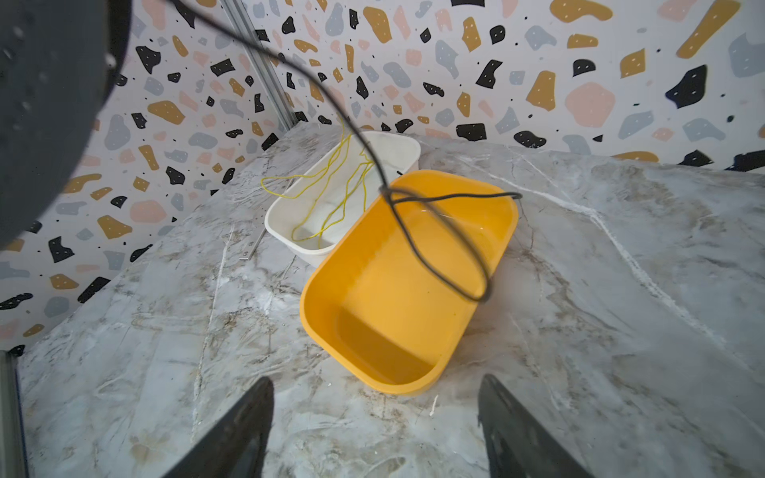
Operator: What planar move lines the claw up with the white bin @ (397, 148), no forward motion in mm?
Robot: right by 41 millimeters; up by 7 millimeters
